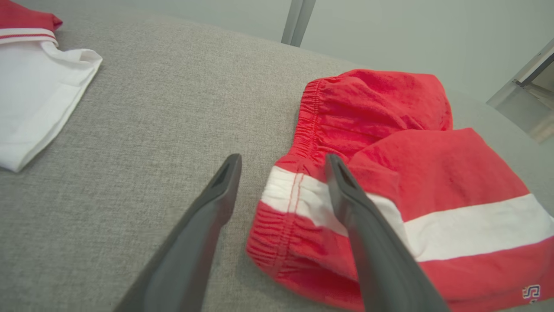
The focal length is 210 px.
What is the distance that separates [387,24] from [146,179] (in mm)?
800

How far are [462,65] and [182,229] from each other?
1.104 metres

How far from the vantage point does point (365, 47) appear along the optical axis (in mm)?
712

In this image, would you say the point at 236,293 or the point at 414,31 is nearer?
the point at 236,293

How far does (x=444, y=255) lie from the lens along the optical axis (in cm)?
13.1

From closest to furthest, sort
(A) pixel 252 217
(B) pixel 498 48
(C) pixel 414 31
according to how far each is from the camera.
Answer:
(A) pixel 252 217, (C) pixel 414 31, (B) pixel 498 48

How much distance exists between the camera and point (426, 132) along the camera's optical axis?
15.7cm

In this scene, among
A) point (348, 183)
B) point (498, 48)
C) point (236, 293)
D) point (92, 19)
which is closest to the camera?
point (348, 183)

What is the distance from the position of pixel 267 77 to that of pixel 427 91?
160 millimetres

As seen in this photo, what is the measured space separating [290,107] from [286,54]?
0.459 ft

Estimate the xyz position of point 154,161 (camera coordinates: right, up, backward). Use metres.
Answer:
(-0.082, -0.009, -0.140)

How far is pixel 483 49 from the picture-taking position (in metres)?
0.753

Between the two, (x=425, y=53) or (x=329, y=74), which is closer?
(x=329, y=74)

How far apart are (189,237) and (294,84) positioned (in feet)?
0.715

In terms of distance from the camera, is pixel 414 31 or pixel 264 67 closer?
pixel 264 67

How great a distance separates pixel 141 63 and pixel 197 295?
0.721ft

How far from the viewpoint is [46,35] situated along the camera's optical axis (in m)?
0.170

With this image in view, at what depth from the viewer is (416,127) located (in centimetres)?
16.6

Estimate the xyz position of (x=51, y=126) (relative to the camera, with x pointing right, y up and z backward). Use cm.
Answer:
(-14.7, 1.4, -13.0)

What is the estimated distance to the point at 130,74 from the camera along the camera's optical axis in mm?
188

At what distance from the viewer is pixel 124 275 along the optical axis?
0.101 metres

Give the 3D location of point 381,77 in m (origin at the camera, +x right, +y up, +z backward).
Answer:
(0.096, 0.065, -0.192)

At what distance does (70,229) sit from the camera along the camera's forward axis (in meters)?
0.105
